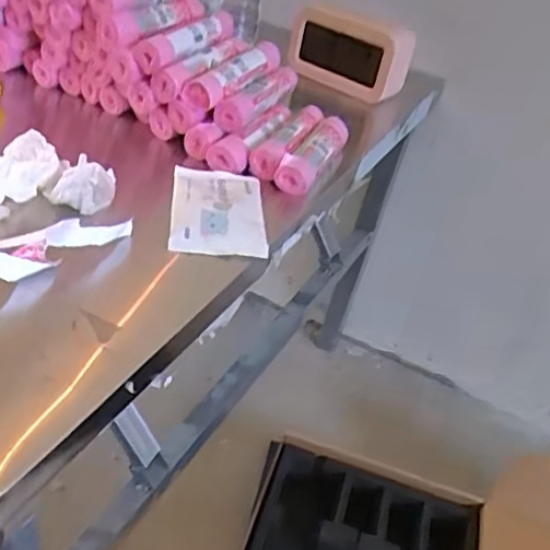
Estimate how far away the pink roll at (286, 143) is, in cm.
60.1
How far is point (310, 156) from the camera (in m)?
0.576
